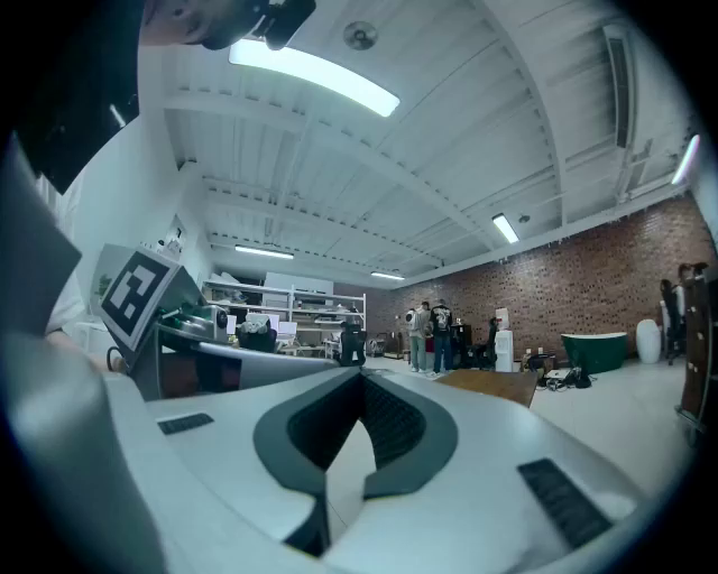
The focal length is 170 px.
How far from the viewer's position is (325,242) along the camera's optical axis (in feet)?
11.745

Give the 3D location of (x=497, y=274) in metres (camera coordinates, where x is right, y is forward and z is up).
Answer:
(3.031, 3.120, 0.223)

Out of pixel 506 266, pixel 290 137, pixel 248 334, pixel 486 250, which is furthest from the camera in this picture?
pixel 486 250

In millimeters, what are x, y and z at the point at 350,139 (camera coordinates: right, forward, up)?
(-95, 1369, 1436)

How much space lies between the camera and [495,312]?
305.4 cm

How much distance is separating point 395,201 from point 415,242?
1414mm

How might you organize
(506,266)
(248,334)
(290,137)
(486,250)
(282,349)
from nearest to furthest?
1. (290,137)
2. (248,334)
3. (282,349)
4. (506,266)
5. (486,250)

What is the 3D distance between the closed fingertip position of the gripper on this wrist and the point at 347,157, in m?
2.110

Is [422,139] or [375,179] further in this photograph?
[375,179]

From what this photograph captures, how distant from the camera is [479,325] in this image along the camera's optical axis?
3.304 metres

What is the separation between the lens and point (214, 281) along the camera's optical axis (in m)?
3.089

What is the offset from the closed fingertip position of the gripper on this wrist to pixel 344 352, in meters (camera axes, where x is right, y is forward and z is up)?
(-0.261, 2.732, -1.153)

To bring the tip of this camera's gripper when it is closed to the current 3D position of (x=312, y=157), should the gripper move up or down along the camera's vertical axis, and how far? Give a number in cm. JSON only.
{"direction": "up", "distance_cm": 147.8}

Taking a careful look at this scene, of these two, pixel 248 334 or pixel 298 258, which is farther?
pixel 298 258

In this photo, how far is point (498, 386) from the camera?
0.669m

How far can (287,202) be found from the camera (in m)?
2.283

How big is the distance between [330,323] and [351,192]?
2.898m

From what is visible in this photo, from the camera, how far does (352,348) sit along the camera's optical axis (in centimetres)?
291.1

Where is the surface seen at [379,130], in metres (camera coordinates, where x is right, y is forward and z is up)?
(0.190, 1.300, 1.498)

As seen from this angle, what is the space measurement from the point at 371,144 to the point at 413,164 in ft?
1.789

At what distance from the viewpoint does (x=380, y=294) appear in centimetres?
652.5

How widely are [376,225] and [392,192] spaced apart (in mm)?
844

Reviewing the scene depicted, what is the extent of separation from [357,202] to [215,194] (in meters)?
2.129

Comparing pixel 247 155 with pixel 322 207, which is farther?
pixel 322 207

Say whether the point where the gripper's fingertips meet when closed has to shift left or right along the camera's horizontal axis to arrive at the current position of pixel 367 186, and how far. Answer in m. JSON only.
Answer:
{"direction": "right", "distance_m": 0.102}

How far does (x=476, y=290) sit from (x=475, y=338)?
1.097 m

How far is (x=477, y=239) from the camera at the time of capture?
3.158 metres
